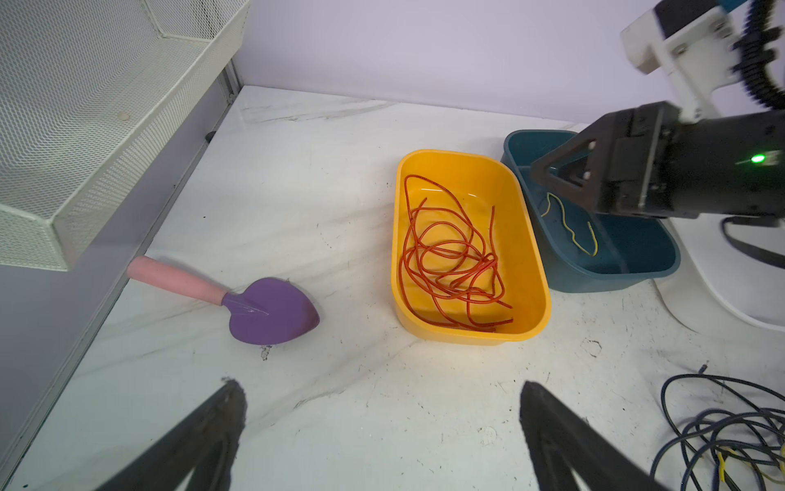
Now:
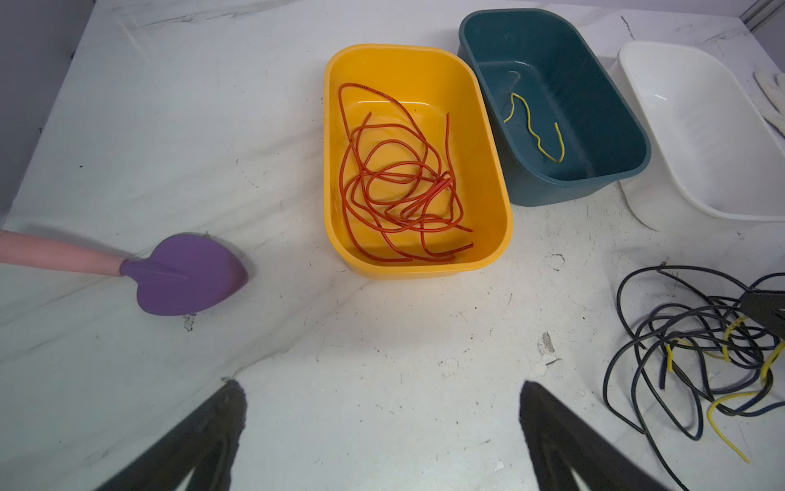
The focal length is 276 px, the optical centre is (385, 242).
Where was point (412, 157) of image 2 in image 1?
[460, 238]
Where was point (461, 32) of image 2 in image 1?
[505, 144]
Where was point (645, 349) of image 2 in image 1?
[694, 451]
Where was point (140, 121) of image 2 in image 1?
[250, 188]
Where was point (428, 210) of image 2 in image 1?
[475, 284]
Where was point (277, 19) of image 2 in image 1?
[358, 122]
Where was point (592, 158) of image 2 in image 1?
[625, 256]
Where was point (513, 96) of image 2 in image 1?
[549, 195]
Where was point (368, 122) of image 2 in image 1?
[424, 205]
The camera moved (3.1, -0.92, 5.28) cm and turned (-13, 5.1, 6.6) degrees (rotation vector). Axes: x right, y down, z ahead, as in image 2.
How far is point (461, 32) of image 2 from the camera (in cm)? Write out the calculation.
In image 1: (505, 144)
Lens distortion: small, but non-square pixels can throw off triangulation
Estimated depth ≈ 32.3 cm
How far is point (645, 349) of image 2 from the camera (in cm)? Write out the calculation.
In image 1: (694, 451)
Lens distortion: small, but non-square pixels can throw off triangulation
Estimated depth ≈ 28.1 cm
